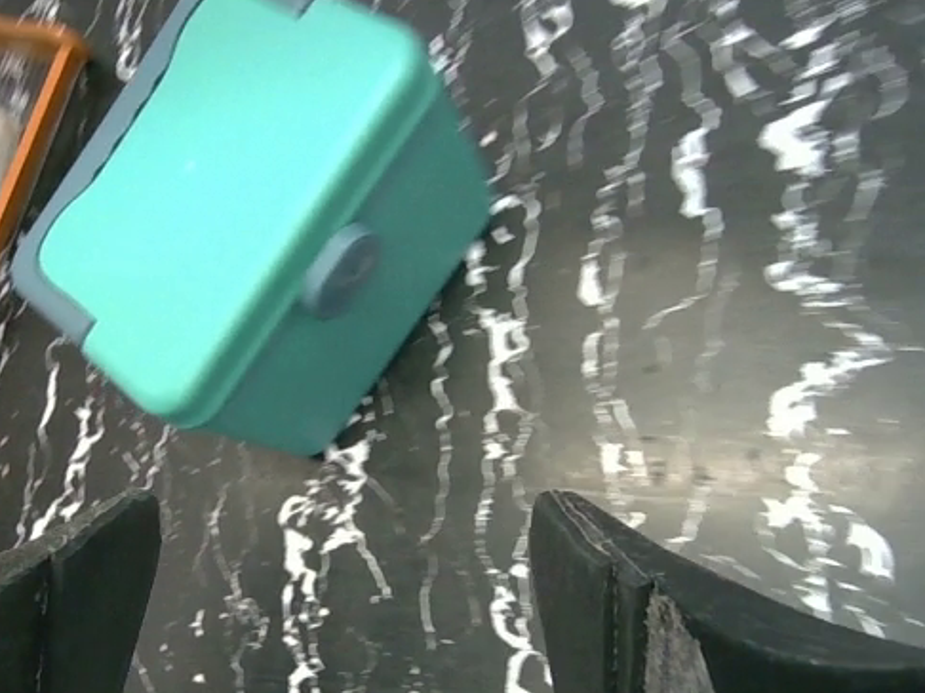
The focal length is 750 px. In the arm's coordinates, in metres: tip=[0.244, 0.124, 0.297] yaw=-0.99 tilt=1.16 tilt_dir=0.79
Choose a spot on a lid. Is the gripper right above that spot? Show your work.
Lid: at (278, 113)
Going straight down, the gripper lands at: (579, 565)
Offset right in the image ≈ -0.096 m
Offset up in the image ≈ 0.198 m
Image right, in the arm's axes = (cos(yaw), sin(yaw)) = (cos(-0.99), sin(-0.99)) = (0.549, -0.836)
Image up, in the arm's axes = (-sin(yaw), cos(yaw)) = (0.836, 0.549)
Move = offset right * image right + offset up * image up = -0.096 * (0.549, -0.836) + 0.198 * (0.836, 0.549) = (0.113, 0.189) m
Goal = tip + move = (0.244, 0.124) + (0.113, 0.189) = (0.357, 0.313) m
Distance to move = sqrt(0.113^2 + 0.189^2) = 0.220 m
Lined up (within 0.02 m)? 0.220 >= 0.02, so no
